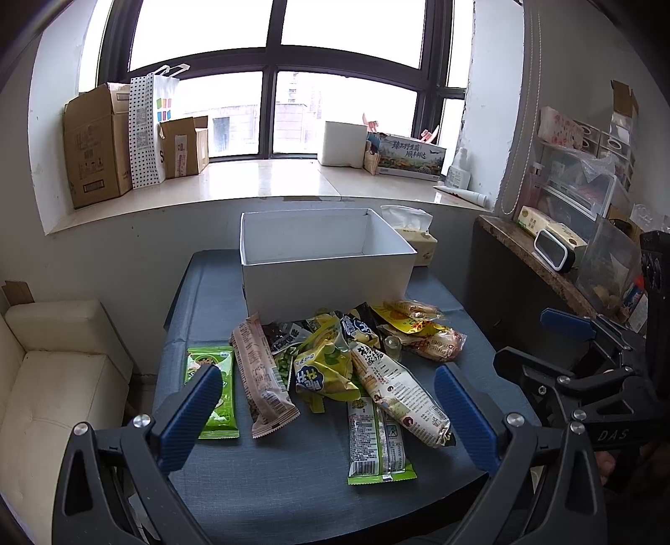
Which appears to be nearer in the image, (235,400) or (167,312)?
(235,400)

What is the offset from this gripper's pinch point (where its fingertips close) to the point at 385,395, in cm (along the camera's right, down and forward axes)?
(6.6, 9.1, 15.4)

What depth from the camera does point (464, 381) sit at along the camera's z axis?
89mm

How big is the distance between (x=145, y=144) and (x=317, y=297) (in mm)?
756

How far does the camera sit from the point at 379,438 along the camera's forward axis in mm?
269

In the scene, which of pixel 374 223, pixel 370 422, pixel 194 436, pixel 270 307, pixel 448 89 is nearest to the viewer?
pixel 194 436

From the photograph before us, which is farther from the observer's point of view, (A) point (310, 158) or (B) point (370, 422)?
(A) point (310, 158)

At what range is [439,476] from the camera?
0.24 meters

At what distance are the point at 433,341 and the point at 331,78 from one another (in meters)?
1.09

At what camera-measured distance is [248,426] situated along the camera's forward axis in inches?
10.99

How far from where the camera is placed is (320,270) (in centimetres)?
38.2

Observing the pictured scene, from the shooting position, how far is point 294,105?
0.88m

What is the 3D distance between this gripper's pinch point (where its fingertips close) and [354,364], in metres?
0.20

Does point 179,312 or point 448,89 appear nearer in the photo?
point 179,312

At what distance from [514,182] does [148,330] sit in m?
1.32

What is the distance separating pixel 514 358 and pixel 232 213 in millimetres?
596

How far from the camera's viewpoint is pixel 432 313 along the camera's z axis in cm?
41.5

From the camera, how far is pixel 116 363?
631 mm

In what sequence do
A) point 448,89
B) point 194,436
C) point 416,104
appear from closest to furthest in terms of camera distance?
point 194,436 < point 448,89 < point 416,104

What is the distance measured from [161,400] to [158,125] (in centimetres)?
81.9

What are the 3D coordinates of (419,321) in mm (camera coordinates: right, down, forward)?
(141, 49, 391)

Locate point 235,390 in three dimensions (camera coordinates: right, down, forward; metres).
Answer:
(-0.130, 0.136, 0.317)

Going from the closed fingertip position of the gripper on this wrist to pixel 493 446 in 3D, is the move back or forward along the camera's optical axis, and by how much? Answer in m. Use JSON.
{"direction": "back", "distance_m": 0.073}

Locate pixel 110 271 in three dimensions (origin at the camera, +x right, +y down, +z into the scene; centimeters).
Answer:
(-63.1, -5.4, 53.4)

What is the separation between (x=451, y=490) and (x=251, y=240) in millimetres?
569

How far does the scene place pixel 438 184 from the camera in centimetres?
91.2

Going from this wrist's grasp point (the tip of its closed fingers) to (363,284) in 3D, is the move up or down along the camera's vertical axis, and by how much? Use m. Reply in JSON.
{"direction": "up", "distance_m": 0.046}
